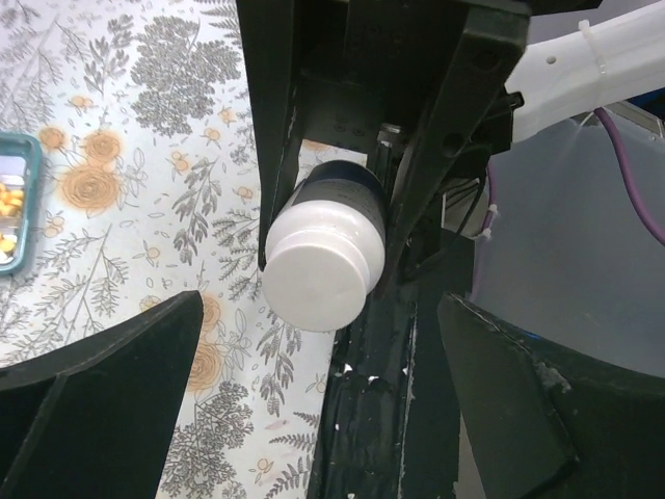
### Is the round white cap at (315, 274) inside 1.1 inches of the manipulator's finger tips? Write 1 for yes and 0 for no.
1

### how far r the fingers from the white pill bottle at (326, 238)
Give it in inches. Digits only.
1

